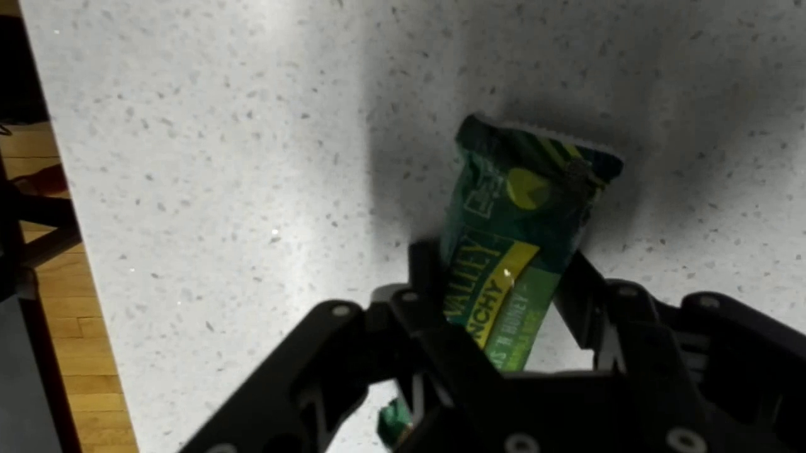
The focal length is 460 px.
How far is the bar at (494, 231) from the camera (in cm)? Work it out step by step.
True size ≈ 4.1 cm
Opposite edges: (448, 208), (567, 267)
Size in pixels = √((567 − 448)² + (267 − 208)²) = 133 px
Distance from the camera = focal length × true size / size in pixels = 460 × 4.1 / 133 = 14.2 cm
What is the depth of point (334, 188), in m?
0.16
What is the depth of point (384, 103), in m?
0.15
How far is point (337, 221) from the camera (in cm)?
16.5
